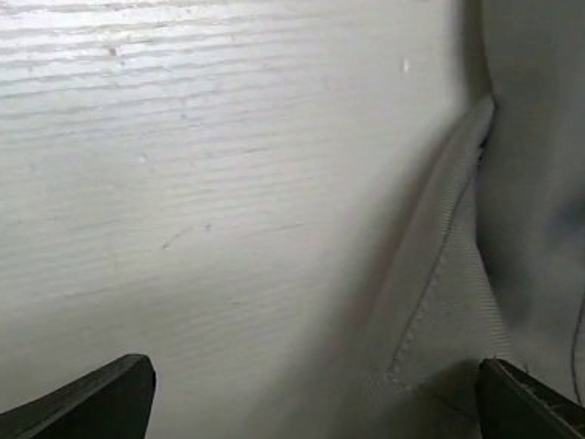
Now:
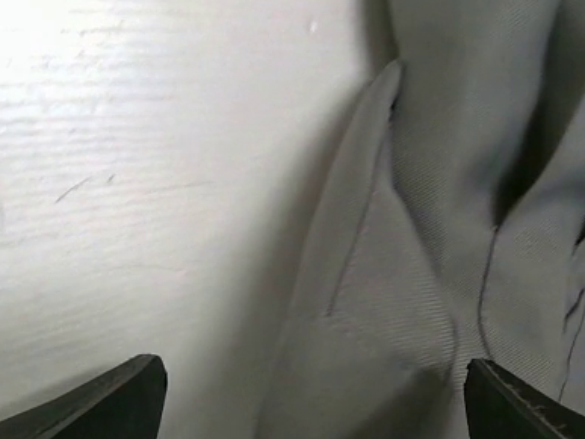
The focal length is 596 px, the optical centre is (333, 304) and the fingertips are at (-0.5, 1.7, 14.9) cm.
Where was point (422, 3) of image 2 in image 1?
[517, 38]
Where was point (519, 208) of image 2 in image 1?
out of view
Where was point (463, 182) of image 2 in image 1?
[556, 221]
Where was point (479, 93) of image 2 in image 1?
[576, 129]
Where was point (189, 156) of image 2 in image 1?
[282, 201]
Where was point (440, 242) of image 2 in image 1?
[529, 284]
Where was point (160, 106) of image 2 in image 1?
[256, 156]
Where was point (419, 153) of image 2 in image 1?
[507, 193]
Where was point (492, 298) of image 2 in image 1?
out of view
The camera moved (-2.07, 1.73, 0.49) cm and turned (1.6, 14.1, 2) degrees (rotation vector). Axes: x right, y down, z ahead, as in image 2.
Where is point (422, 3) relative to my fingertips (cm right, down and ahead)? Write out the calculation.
Same point in image 1: (517, 38)
Lens distortion: small
Without the rotation = (517, 38) rotated by (-1.6, -14.1, -2) degrees = (355, 65)
Shift in x = 355 − 422 = -67 px
Pixels from centre = 355 − 333 = 22 px
Depth = (focal length × move right − pixels from centre × move ahead) ÷ shift = (596 × (-2.07) − 22 × 0.49) ÷ (-67) = (-1233.72 − 10.78) ÷ (-67) = -1244.5 ÷ (-67) = 18.6 cm
Right of the camera = (x − centre x) × depth ÷ focal length = (422 − 333) × 18.6 ÷ 596 = 2.8 cm
Down from the camera = (y − centre y) × depth ÷ focal length = (3 − 304) × 18.6 ÷ 596 = -9.4 cm
Offset = (right, down, depth) − fingertips = (2.8, -9.4, 18.6) − (-0.5, 1.7, 14.9) = (3.3, -11.1, 3.7) cm
Would the fingertips close on that exact spot? no
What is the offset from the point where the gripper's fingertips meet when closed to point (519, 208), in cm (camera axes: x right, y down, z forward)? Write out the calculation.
Same point in image 1: out of view, so can't triangulate
Depth ≈ 20.5 cm
Right of the camera = (x − centre x) × depth ÷ focal length = (519 − 333) × 20.5 ÷ 596 = 6.4 cm
Down from the camera = (y − centre y) × depth ÷ focal length = (208 − 304) × 20.5 ÷ 596 = -3.3 cm
Offset = (right, down, depth) − fingertips = (6.4, -3.3, 20.5) − (-0.5, 1.7, 14.9) = (6.9, -5.0, 5.6) cm
Would the fingertips close on that exact spot? no
